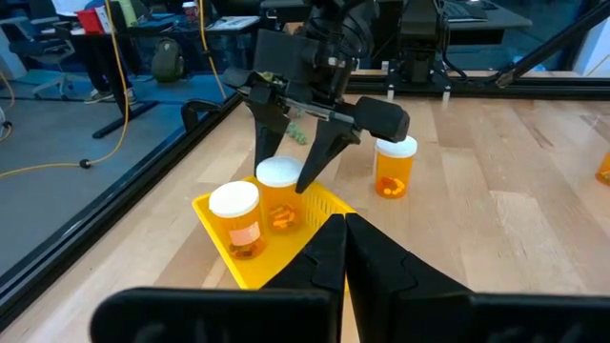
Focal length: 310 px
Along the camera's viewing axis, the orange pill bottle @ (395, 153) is 33.5 cm out.
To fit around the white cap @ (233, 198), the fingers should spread 4.6 cm.
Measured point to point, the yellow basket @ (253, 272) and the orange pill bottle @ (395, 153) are 19.1 cm apart.
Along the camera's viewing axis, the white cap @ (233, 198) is 27.9 cm out.
